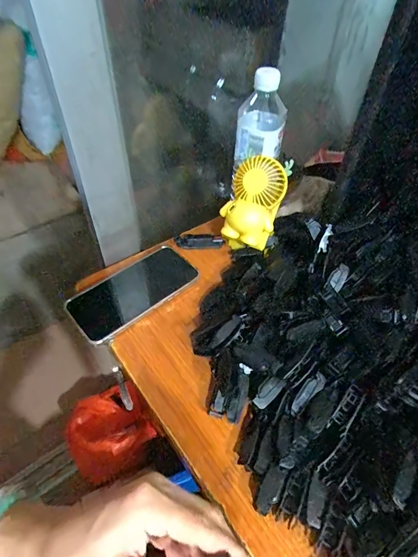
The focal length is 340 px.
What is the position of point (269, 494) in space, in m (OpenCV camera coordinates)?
(0.052, 0.184, 0.293)

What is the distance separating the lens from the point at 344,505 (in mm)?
282

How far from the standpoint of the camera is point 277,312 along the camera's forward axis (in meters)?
0.369

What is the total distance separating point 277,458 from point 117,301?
1.205ft

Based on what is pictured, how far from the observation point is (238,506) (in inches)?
11.76

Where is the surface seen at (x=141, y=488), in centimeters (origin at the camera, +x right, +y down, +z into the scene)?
(-4.1, 12.7, 20.7)

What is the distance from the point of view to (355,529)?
27.3 centimetres

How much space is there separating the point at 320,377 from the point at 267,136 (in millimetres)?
324

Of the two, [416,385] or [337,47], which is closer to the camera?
[416,385]

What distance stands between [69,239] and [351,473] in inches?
50.10

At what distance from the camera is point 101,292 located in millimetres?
560

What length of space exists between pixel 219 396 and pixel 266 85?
0.381 meters

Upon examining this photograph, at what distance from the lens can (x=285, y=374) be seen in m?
0.332

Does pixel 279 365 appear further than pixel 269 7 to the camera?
No

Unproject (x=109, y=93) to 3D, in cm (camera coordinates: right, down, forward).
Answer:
(-12.6, -23.4, 43.3)

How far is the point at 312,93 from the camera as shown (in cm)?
98.2

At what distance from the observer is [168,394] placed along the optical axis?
364mm

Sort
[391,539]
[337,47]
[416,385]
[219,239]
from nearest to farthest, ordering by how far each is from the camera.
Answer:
1. [391,539]
2. [416,385]
3. [219,239]
4. [337,47]

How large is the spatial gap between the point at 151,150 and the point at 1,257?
1.021 metres

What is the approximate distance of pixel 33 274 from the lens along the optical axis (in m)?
1.292

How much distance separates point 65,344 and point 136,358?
2.862ft

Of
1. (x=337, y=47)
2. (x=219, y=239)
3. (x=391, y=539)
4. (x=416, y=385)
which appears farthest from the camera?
(x=337, y=47)

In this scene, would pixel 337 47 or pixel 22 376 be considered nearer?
pixel 337 47
